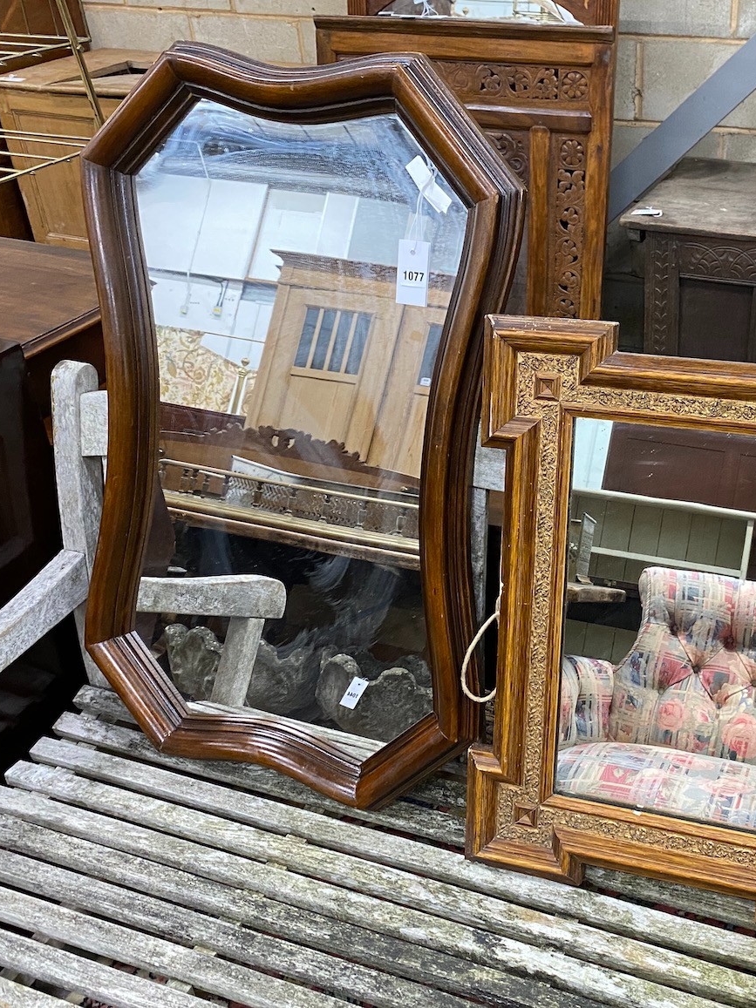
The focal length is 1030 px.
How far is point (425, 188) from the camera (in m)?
1.104
